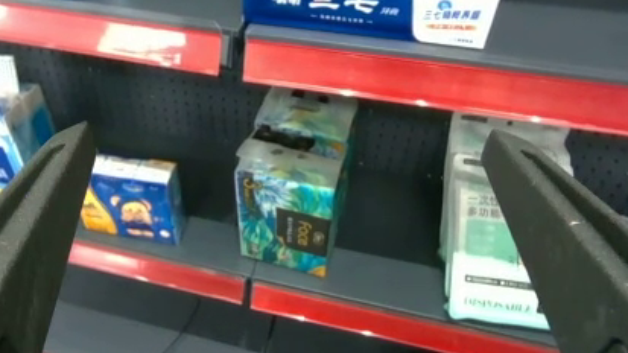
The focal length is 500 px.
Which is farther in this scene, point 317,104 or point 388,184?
point 388,184

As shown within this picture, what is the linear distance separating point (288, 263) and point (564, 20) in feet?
1.534

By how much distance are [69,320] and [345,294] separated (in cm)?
66.5

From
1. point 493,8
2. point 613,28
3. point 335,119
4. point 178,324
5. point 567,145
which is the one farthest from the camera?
point 178,324

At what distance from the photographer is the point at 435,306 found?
0.737m

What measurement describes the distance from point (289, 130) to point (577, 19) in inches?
13.89

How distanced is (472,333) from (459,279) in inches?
2.90

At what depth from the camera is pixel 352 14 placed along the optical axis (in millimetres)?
467

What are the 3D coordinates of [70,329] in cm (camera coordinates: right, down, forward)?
(-52.2, 33.0, 101.7)

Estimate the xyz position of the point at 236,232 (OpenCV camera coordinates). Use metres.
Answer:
(-0.127, 0.091, 0.802)

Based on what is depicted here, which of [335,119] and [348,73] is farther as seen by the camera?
[335,119]

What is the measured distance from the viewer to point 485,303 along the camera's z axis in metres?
0.714

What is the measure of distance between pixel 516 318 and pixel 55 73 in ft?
2.889

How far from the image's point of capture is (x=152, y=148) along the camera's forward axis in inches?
36.42

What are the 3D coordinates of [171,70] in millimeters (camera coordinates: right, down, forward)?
(-252, -186, 852)

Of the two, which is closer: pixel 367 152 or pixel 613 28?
pixel 613 28

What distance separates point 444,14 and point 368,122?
0.441 meters

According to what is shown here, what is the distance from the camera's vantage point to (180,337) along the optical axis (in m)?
1.039

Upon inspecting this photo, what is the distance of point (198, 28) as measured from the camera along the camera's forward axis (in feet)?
1.533

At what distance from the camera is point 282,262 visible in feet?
2.475

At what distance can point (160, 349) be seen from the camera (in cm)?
101.2

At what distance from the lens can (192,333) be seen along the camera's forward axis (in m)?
1.050

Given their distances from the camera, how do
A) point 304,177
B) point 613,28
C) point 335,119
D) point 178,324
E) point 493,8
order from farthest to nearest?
point 178,324
point 335,119
point 304,177
point 613,28
point 493,8
